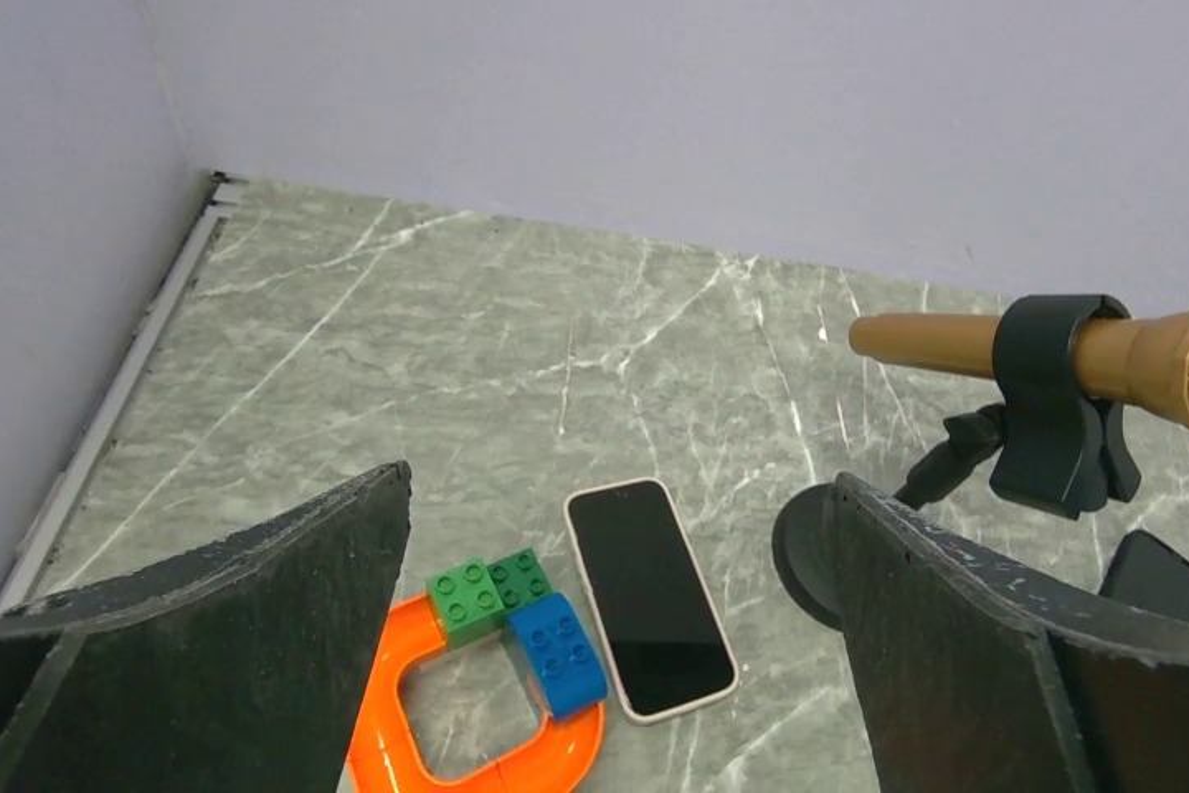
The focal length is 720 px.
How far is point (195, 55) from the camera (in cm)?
50.9
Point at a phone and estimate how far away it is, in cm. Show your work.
Position in the image: (672, 661)
Endpoints: (612, 484), (687, 710)
Size in the image = √((687 − 612)² + (710 − 484)²) = 238 px
Physical size ≈ 15.0 cm
Distance = focal length × physical size ÷ size in the image = 720 × 15.0 ÷ 238 = 45.4 cm
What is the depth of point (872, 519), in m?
0.118
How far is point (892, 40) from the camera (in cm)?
50.5
